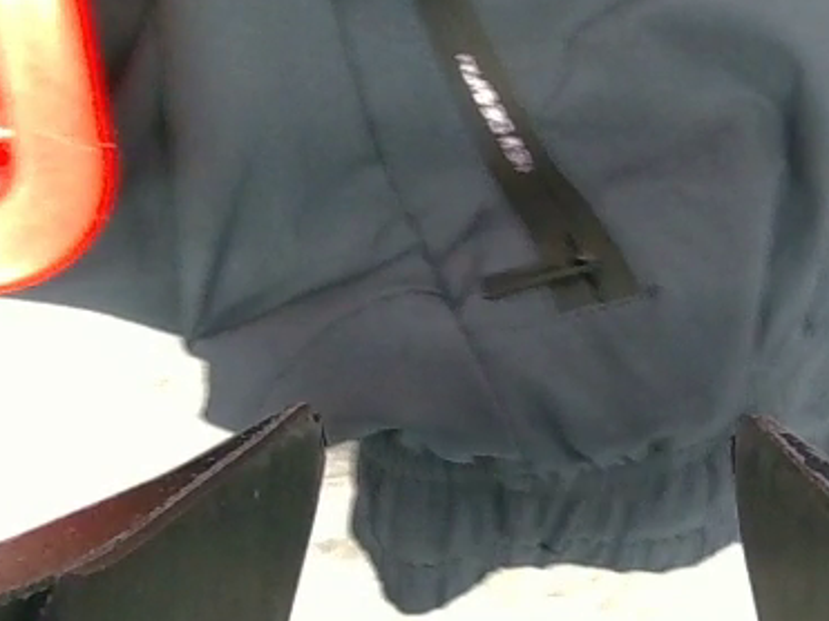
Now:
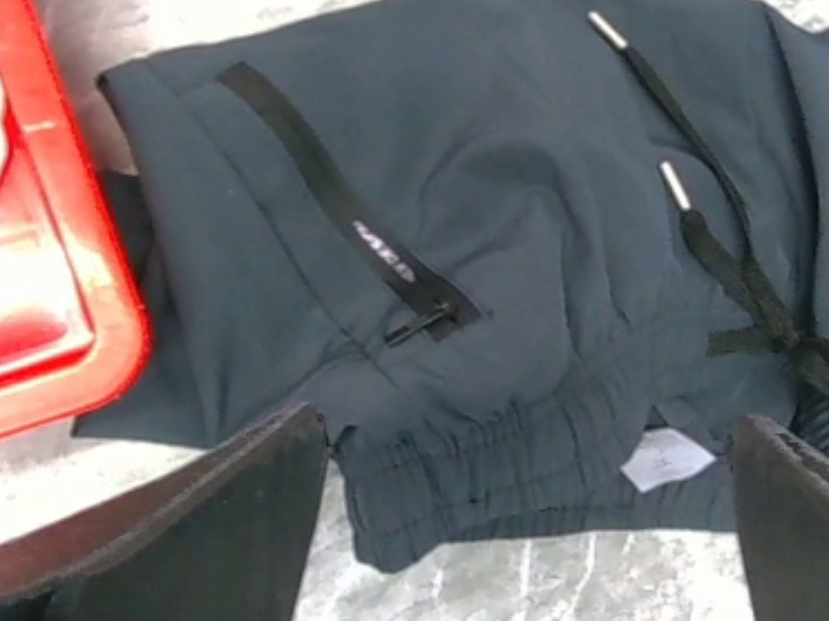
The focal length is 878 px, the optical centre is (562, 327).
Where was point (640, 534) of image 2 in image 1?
hidden
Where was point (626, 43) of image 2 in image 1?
out of view
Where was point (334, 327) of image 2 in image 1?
[396, 206]
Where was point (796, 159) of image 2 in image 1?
out of view
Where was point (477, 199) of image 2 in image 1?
[656, 83]
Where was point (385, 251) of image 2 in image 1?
[493, 111]
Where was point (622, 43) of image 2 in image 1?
out of view
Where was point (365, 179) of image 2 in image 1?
out of view
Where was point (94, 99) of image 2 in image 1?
out of view
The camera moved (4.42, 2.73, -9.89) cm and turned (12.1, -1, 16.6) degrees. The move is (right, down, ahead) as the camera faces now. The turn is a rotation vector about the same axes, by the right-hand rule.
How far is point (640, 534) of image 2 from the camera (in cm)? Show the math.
In image 1: hidden, so can't triangulate
Depth by eye ~ 37.9 cm
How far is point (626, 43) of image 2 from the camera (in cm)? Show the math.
In image 1: out of view, so can't triangulate
Depth by eye ~ 35.5 cm
